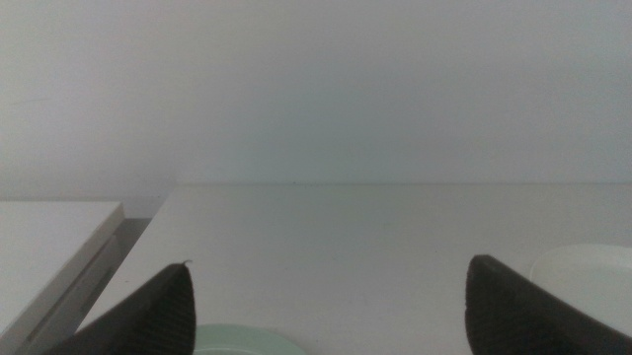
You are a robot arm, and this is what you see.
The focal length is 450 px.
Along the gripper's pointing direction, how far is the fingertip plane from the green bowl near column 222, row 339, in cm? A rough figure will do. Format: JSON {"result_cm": 20}
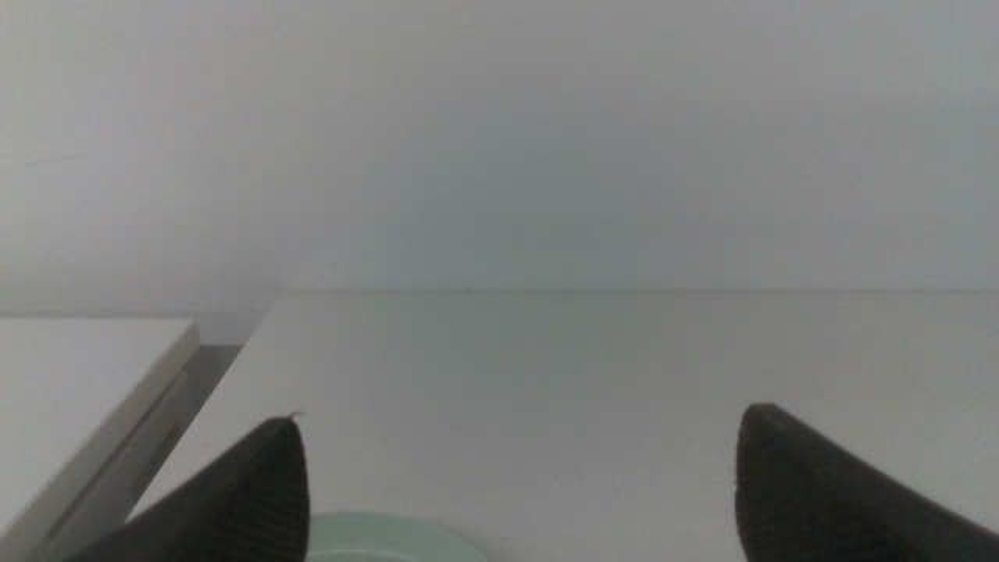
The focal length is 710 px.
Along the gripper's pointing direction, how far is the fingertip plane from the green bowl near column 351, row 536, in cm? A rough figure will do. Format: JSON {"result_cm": 20}
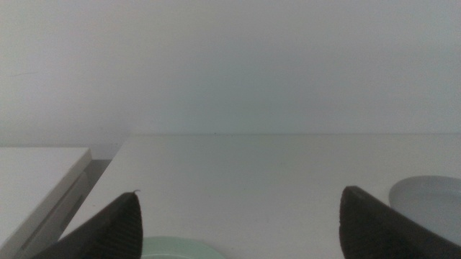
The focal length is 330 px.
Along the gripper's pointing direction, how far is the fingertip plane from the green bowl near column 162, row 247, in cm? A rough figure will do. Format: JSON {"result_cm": 20}
